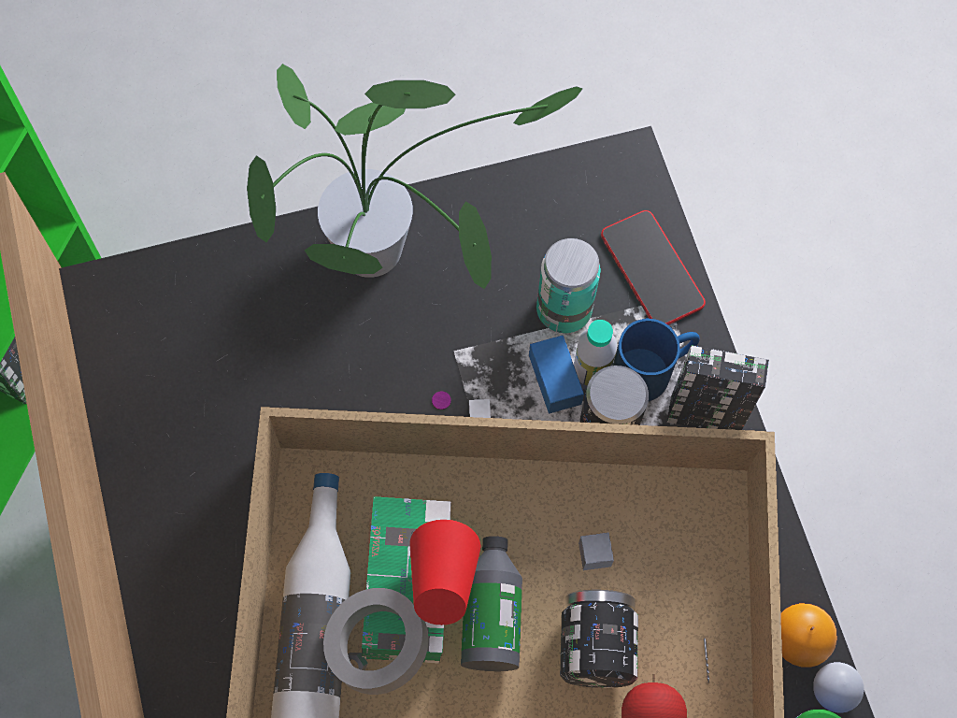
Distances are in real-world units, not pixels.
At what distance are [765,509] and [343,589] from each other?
1.624 feet

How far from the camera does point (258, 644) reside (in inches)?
65.53

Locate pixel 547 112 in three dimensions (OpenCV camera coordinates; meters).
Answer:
(0.078, -0.280, 1.620)

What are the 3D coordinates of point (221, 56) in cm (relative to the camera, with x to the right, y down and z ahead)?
(-53.9, -63.5, 299.4)

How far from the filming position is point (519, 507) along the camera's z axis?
68.73 inches

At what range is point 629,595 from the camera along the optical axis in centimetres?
163.7

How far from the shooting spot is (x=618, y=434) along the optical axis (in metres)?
1.664

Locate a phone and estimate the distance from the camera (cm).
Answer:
(652, 268), 186.3 cm

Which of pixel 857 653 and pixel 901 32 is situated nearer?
pixel 857 653

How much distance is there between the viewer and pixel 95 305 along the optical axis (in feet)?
6.050

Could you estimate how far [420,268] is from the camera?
73.59 inches

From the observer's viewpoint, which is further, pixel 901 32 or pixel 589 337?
pixel 901 32

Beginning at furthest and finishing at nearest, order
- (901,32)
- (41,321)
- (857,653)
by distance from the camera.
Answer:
(901,32), (857,653), (41,321)

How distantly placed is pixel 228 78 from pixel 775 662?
74.23 inches

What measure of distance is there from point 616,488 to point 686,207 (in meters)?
1.235

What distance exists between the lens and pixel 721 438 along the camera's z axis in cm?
166.3

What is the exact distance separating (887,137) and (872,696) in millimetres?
1142

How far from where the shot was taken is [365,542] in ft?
5.665
